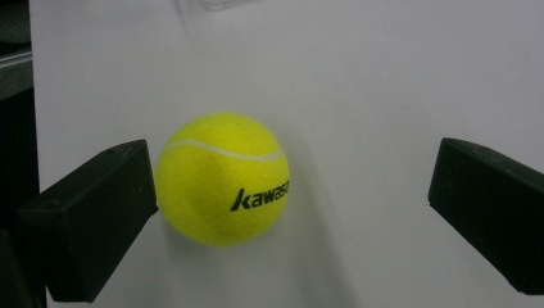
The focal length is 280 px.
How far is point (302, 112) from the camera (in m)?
0.20
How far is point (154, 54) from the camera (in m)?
0.22
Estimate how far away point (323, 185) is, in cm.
17.7
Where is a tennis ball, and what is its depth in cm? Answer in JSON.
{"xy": [221, 180], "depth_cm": 11.3}
